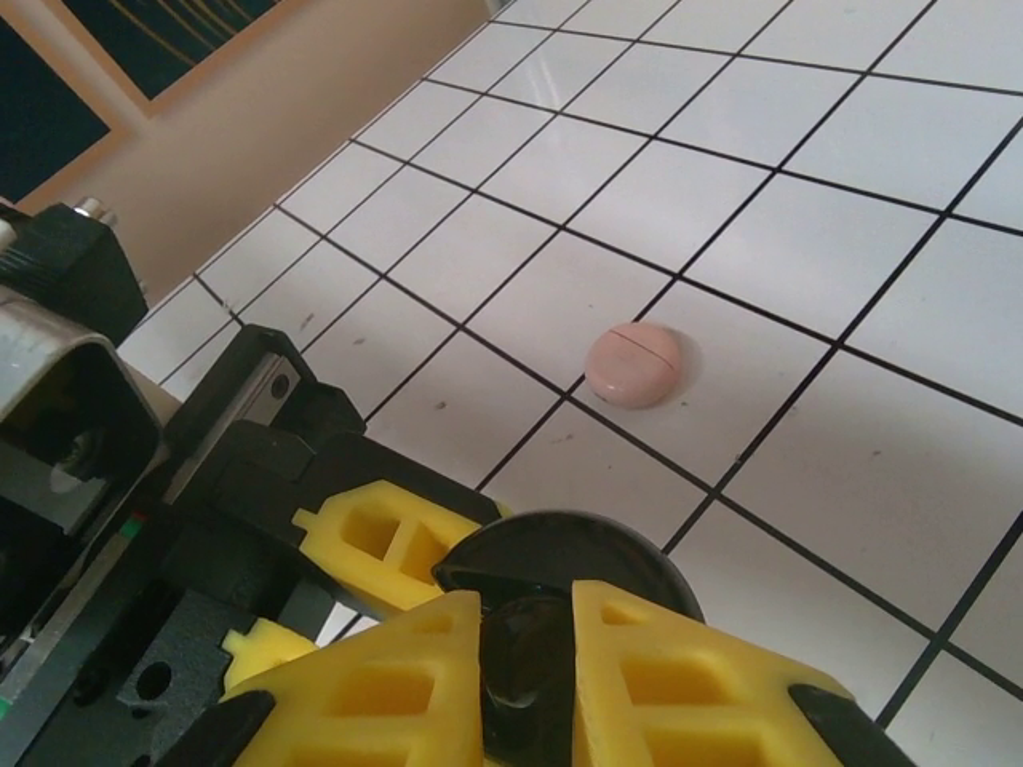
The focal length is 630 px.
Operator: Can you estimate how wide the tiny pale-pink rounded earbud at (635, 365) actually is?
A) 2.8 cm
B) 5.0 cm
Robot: B
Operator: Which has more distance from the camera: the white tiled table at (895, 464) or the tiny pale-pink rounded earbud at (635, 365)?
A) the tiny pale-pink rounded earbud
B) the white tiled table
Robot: A
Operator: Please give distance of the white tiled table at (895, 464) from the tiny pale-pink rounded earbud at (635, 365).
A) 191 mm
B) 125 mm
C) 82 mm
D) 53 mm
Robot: B
